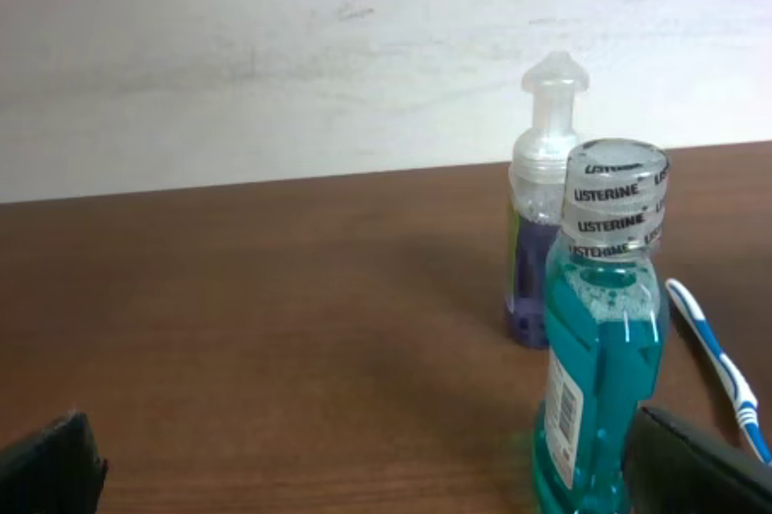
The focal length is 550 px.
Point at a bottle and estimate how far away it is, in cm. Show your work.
Pixel: (606, 300)
Edges: (549, 340), (661, 347)
Size in the image = √((661 - 549)² + (347 - 340)²) = 112 px
Actual size ≈ 3.8 cm
Depth = focal length · actual size / size in the image = 550 · 3.8 / 112 = 18.7 cm
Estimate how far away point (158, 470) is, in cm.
30.3
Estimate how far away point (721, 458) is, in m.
0.072
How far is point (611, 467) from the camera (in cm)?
20.1
